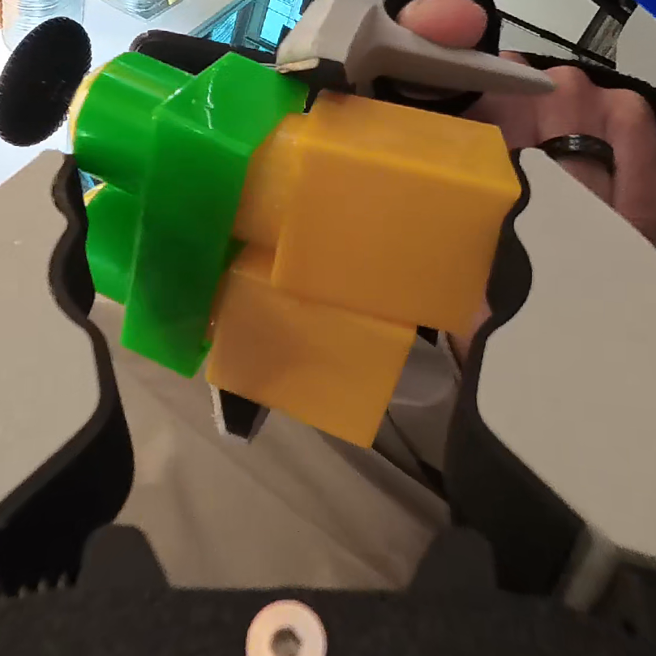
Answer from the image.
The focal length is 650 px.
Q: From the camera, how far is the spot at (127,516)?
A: ~42.0 cm
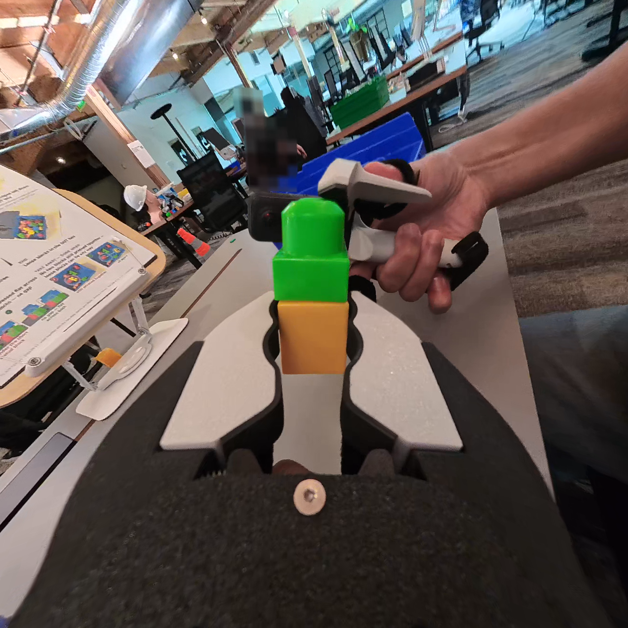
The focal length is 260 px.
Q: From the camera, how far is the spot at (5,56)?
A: ~364.7 cm
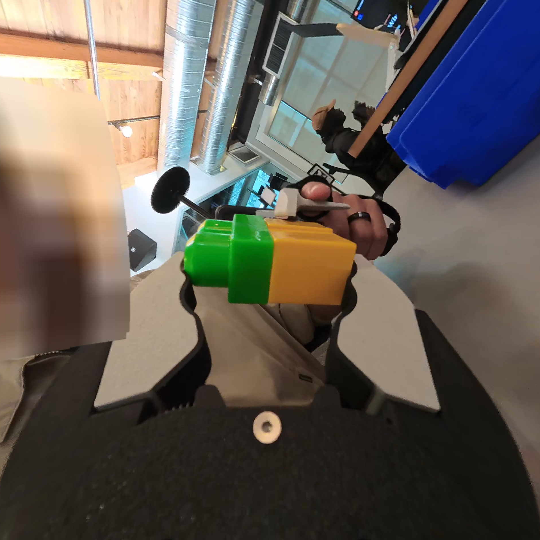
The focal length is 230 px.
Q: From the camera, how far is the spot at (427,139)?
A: ~23.3 cm
